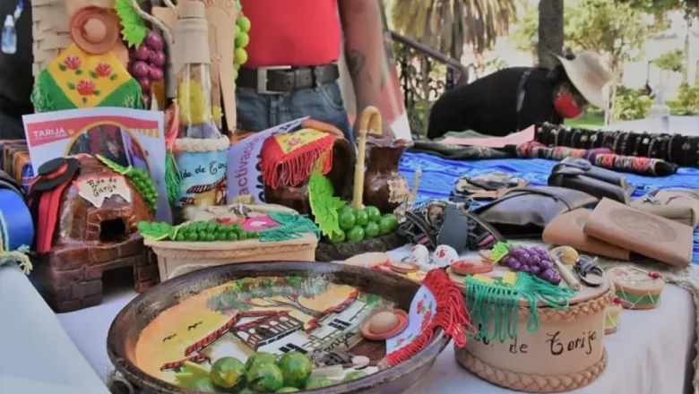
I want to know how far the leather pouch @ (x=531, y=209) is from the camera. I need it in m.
About 1.58 meters
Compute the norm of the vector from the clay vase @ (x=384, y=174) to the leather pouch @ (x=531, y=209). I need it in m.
About 0.24 meters
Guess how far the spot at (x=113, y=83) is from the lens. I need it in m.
About 1.43 meters
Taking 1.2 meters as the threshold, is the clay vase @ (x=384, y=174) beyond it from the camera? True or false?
True
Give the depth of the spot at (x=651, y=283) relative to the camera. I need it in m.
About 1.30 meters
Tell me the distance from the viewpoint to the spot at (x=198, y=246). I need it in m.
About 1.24 meters
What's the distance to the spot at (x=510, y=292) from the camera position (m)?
About 1.09 meters
